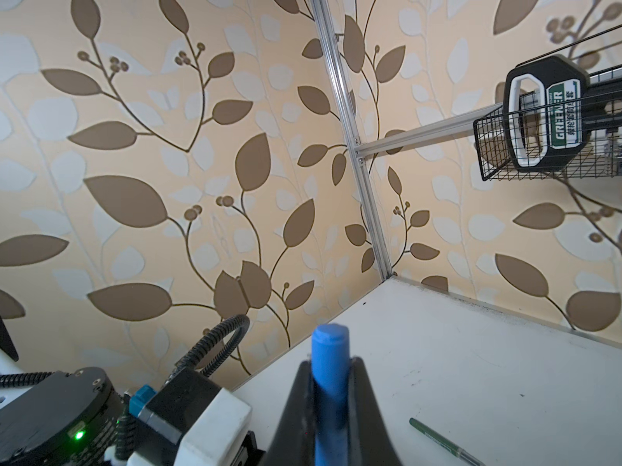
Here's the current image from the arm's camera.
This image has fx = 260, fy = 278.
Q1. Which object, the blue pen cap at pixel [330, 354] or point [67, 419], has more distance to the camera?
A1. Point [67, 419].

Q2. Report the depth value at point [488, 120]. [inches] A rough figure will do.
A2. Approximately 13 inches.

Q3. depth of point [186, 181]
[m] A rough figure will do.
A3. Approximately 0.64 meters.

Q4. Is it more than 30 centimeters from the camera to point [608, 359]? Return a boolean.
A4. True

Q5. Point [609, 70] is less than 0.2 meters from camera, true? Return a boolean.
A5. False

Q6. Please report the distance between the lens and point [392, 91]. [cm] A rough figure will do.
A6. Approximately 66 centimeters.

